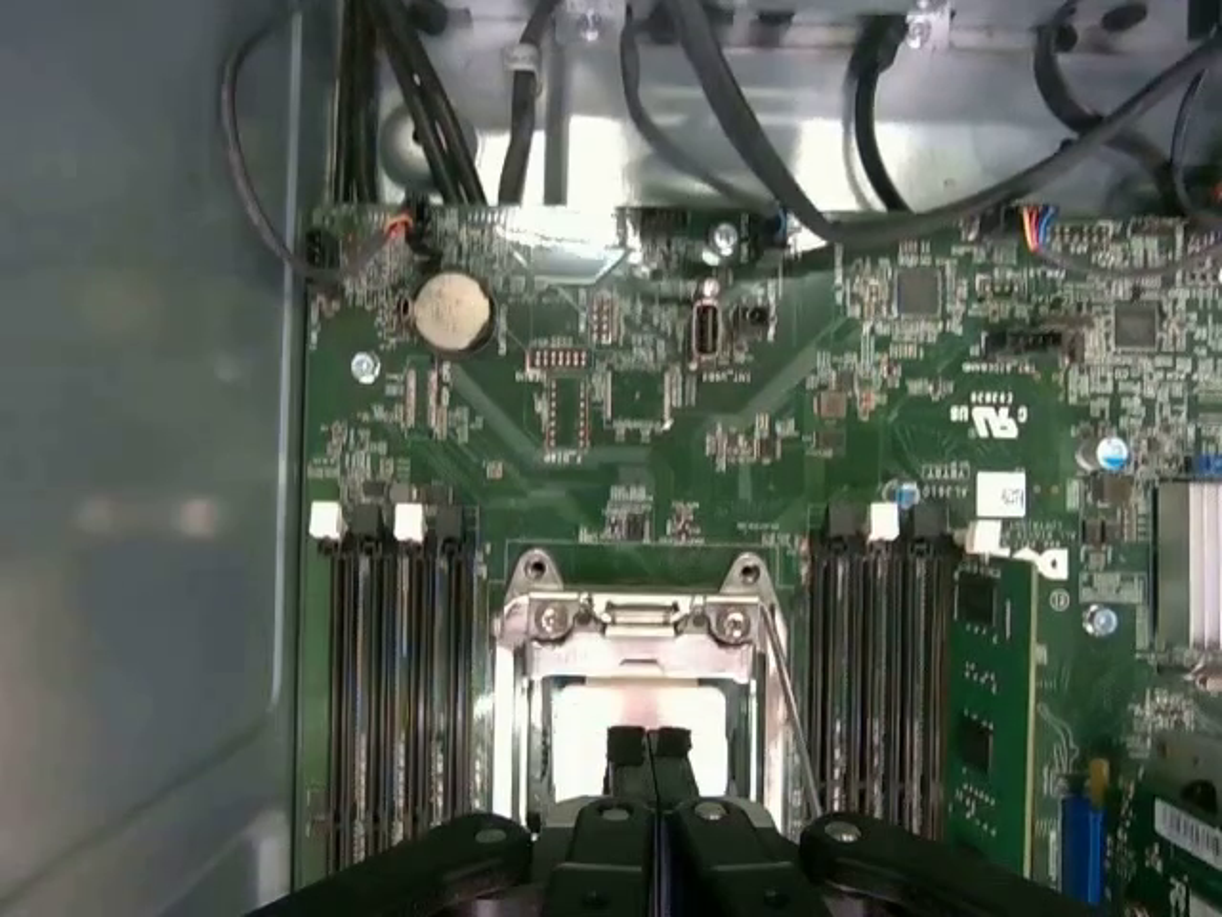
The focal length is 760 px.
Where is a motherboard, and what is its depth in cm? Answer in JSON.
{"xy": [646, 467], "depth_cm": 19.9}
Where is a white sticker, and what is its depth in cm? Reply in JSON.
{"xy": [999, 488], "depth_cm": 19.8}
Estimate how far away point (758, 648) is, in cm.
19.6
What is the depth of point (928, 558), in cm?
19.1
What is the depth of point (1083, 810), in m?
0.189
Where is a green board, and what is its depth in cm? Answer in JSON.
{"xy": [927, 371], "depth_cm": 19.9}
